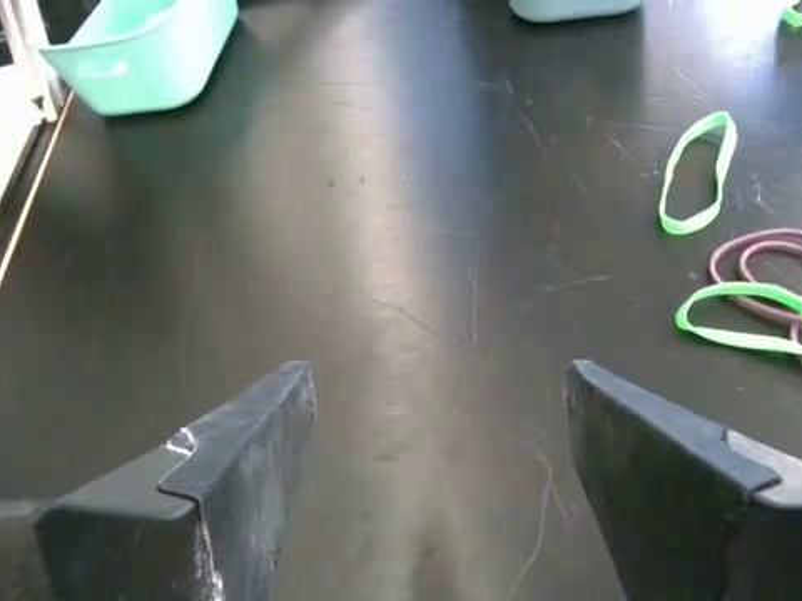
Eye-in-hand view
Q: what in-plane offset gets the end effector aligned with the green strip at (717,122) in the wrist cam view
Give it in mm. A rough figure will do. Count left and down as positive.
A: (-151, -44)
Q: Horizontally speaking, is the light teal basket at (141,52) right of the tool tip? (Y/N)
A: N.
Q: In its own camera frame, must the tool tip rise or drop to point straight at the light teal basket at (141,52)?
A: up
